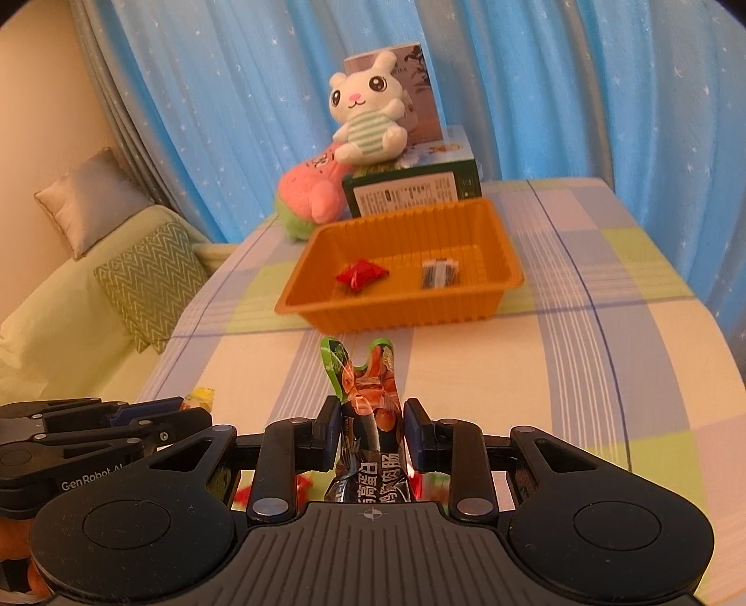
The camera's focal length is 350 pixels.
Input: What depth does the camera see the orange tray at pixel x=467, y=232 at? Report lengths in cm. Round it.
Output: About 48 cm
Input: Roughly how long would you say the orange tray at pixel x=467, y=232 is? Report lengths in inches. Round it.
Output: About 11 in
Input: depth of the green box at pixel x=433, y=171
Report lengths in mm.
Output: About 456 mm
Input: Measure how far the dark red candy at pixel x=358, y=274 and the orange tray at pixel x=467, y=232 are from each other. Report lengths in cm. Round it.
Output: About 17 cm
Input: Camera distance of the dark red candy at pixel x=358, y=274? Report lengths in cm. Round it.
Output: About 47 cm
